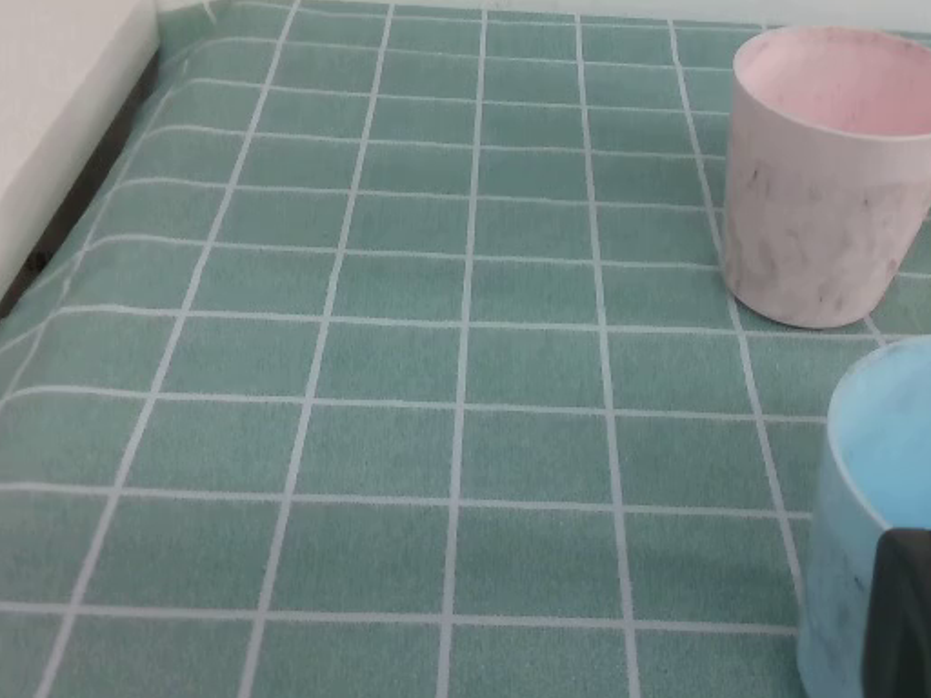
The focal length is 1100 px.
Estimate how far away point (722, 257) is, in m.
0.41
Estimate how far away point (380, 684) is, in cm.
28.5
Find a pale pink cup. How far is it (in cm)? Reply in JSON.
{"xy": [833, 157], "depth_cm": 34.4}
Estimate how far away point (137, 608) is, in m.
0.30
